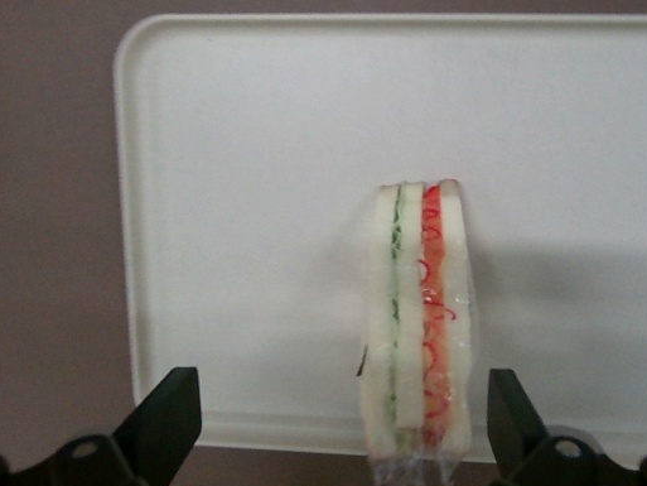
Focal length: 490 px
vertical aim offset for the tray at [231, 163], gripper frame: Up: 6.3 cm
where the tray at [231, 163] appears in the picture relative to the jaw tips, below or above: Above
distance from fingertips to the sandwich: 6.2 cm
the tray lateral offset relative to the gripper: Left: 7.9 cm
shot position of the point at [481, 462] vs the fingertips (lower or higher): Lower
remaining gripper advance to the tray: 14.4 cm
